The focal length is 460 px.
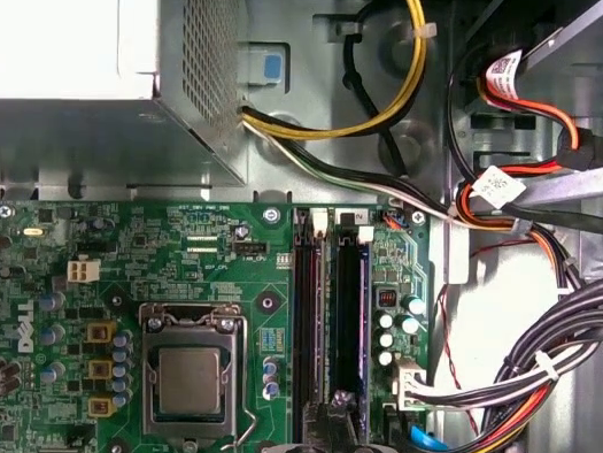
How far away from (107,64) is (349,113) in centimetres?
16.9

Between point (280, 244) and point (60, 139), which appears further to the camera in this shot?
point (280, 244)

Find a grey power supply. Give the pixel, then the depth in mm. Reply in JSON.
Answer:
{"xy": [47, 32], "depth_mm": 85}

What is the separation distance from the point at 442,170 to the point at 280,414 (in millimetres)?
150

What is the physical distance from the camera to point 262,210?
8.97 inches

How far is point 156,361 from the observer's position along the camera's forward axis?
0.718 ft

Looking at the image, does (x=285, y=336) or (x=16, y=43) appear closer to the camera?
(x=16, y=43)

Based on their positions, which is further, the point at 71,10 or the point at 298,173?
the point at 298,173

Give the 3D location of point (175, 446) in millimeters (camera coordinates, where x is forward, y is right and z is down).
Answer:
(222, -63, 110)

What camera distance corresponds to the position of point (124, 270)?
0.226 m

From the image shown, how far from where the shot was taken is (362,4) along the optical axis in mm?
242

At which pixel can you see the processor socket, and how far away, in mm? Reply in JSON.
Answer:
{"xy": [190, 377], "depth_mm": 218}

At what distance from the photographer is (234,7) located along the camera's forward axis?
0.190 m

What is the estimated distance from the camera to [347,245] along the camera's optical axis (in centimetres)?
21.5

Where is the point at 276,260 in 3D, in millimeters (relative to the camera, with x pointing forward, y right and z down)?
(227, -13, 17)

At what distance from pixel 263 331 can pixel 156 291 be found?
5.7cm

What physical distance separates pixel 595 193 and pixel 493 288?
133 mm

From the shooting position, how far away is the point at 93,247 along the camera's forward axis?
0.224 metres

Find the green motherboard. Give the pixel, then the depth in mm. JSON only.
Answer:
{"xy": [71, 320], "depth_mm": 225}

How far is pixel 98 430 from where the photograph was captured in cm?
22.3
